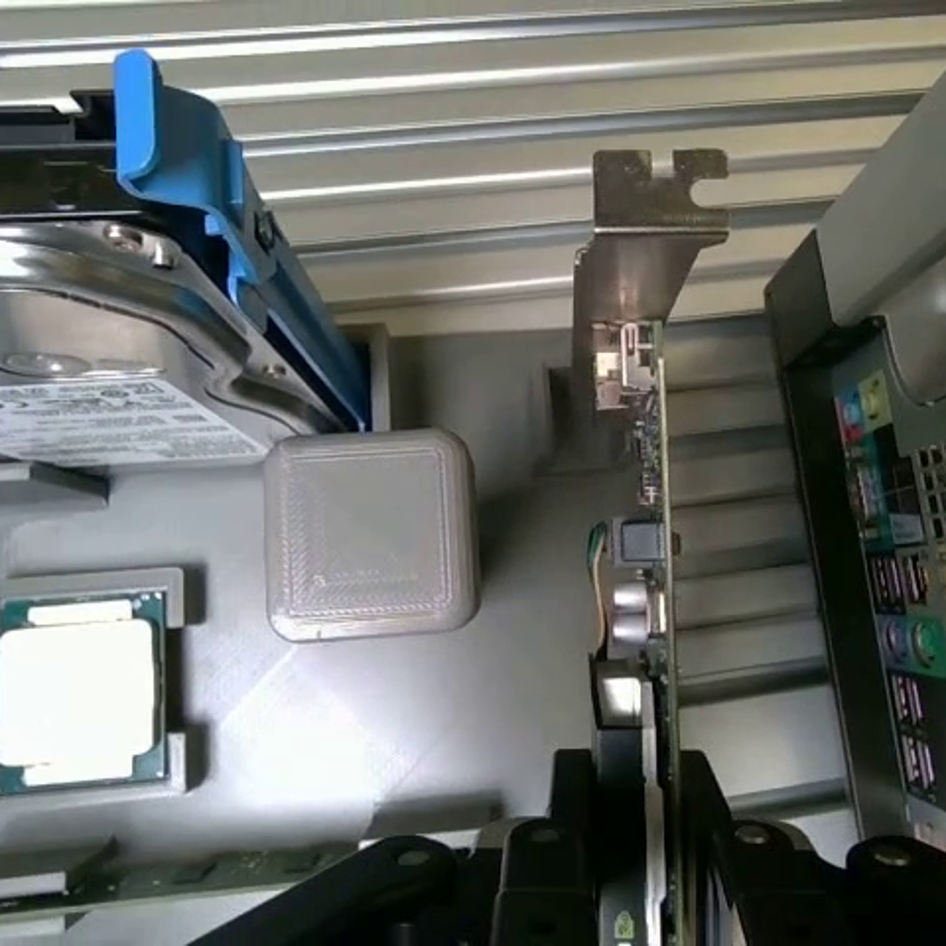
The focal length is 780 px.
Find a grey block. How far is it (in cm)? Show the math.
Pixel: (371, 539)
Edge pixels: (267, 543), (475, 527)
Apparent span = √((475 − 267)² + (543 − 527)²) = 209 px
Real span ≈ 2.9 cm
Distance = focal length × real span ÷ apparent span = 780 × 2.9 ÷ 209 = 10.8 cm
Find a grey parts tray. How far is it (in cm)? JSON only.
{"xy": [438, 749], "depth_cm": 23.9}
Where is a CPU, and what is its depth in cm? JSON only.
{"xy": [79, 690], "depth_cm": 21.8}
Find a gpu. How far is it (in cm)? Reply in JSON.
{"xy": [651, 572], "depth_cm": 13.0}
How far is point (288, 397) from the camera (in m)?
0.180
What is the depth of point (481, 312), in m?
0.267
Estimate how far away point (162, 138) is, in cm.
9.7
